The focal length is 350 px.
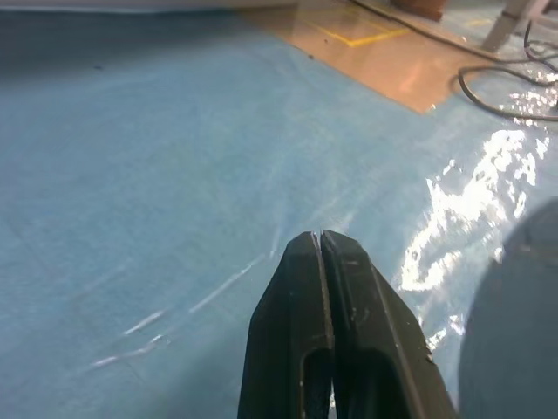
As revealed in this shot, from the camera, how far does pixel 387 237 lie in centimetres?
22.2

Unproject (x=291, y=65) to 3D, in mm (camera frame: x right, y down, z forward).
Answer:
(14, -172, 399)

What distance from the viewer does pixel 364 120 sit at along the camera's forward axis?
1.115 ft

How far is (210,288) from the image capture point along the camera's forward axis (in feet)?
0.547

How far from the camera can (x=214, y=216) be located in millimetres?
201

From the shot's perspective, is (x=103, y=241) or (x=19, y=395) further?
(x=103, y=241)

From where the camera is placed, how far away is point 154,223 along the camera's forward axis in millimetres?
187

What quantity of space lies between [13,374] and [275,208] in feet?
0.486

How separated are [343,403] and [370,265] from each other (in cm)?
2.8

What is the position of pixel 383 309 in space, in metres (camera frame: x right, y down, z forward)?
(0.020, 0.018, 0.065)

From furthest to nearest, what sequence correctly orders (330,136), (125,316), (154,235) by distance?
1. (330,136)
2. (154,235)
3. (125,316)

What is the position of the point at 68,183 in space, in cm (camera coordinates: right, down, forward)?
(-12.1, -1.7, 19.4)

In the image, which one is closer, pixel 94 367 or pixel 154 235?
pixel 94 367

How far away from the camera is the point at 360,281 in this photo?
70mm

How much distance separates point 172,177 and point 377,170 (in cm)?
16.0

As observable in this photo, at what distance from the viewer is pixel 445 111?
16.04 inches

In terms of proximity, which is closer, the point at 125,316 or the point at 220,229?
the point at 125,316

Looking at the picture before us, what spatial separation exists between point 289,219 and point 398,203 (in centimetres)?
9.0

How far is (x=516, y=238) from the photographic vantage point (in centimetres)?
25.3

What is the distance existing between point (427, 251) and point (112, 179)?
0.201m

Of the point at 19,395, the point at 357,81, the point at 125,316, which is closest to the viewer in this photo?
the point at 19,395

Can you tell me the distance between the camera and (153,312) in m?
0.151

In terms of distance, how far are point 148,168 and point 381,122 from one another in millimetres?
234
